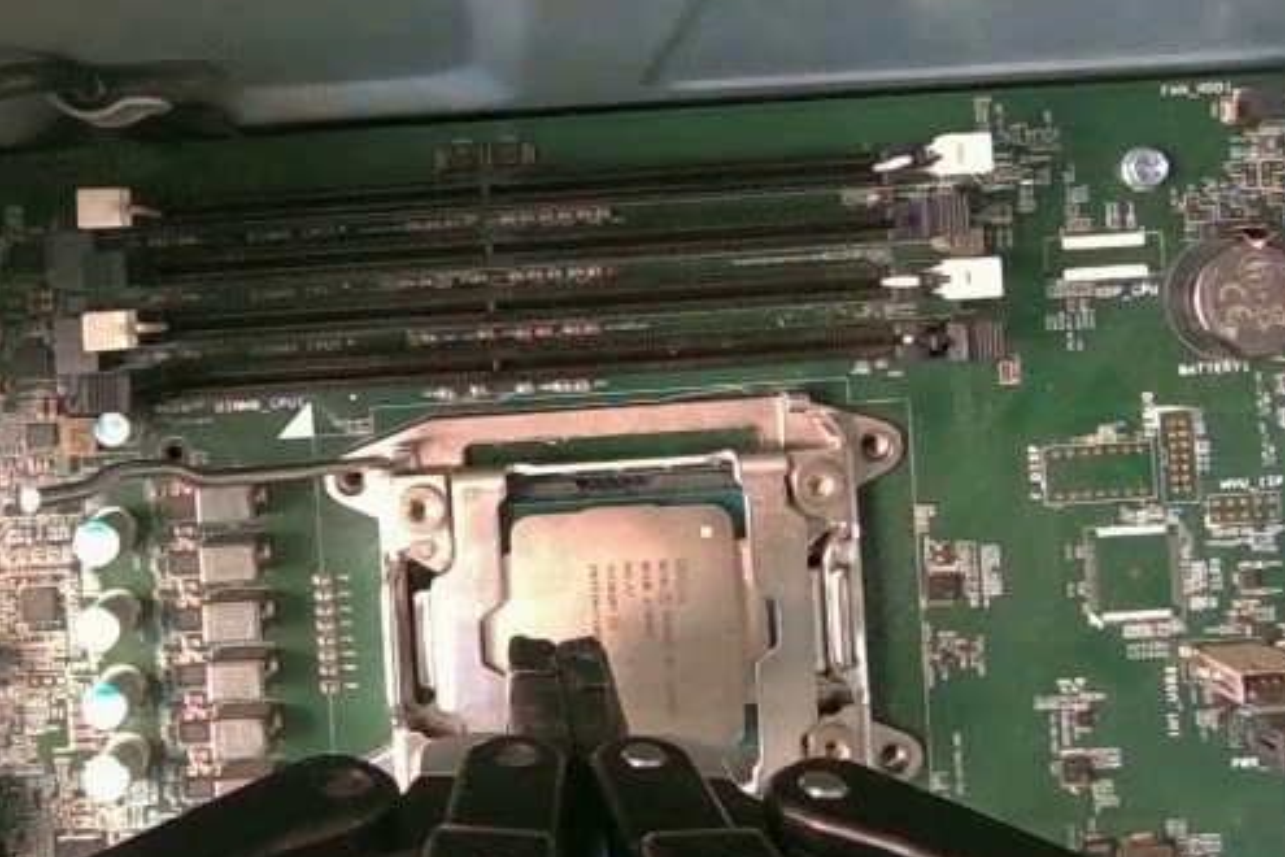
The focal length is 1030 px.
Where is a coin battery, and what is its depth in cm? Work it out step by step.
Location: (1244, 292)
Edges: (1249, 242), (1249, 357)
Size in pixels = 357 - 242 = 115 px
Actual size ≈ 2.0 cm
Depth = focal length × actual size / size in pixels = 1030 × 2.0 / 115 = 17.9 cm
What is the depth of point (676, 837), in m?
0.087
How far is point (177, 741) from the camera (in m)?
0.185
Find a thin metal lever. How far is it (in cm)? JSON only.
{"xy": [185, 476], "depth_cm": 18.3}
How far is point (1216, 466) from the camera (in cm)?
18.3
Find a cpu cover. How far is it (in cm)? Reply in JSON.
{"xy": [806, 554], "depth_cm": 17.7}
